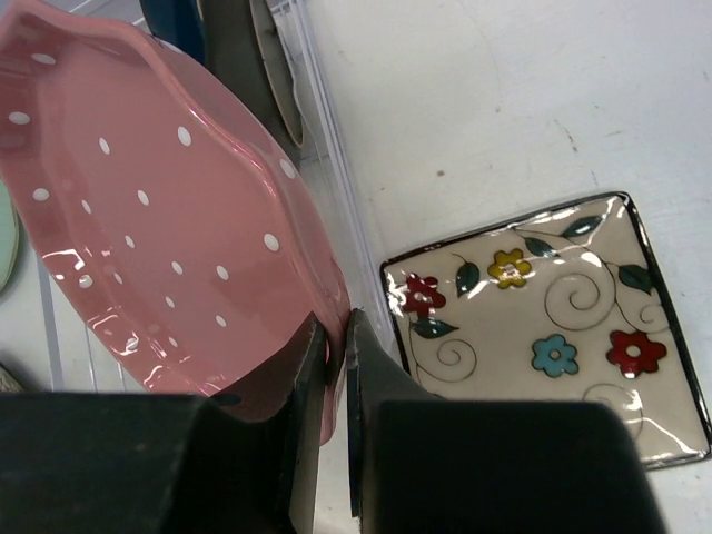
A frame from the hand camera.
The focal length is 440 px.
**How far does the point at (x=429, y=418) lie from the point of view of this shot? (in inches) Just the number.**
1.5

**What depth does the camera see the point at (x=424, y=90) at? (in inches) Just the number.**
16.0

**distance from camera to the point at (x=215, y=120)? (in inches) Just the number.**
4.9

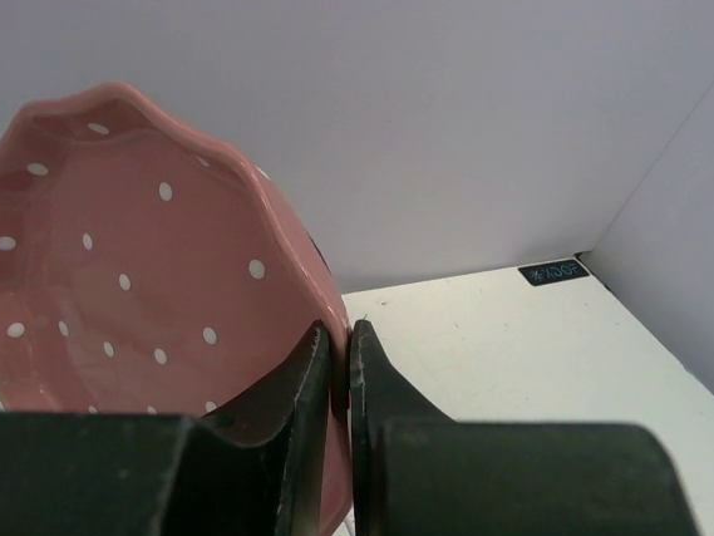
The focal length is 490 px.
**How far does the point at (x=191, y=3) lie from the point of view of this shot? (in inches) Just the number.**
11.6

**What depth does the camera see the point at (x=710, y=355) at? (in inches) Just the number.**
22.8

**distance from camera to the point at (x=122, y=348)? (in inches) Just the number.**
7.7

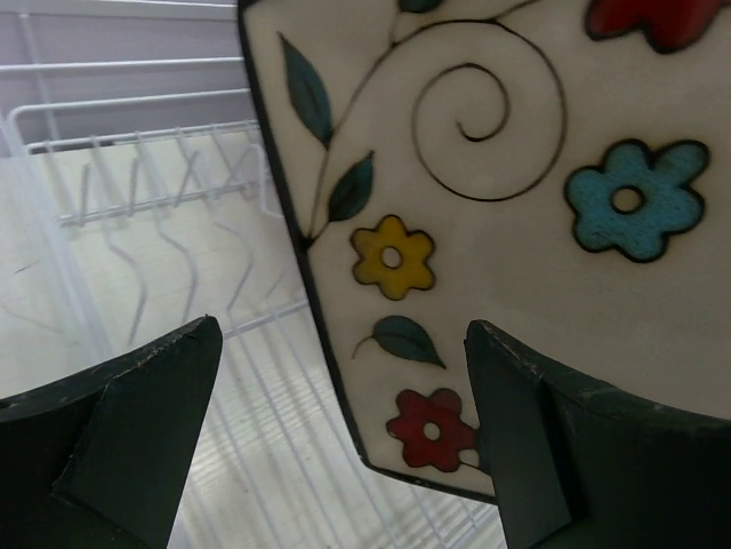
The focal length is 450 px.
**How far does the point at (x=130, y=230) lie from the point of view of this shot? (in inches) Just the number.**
12.1

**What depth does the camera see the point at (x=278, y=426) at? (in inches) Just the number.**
11.5

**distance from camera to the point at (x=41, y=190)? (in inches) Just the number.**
11.5

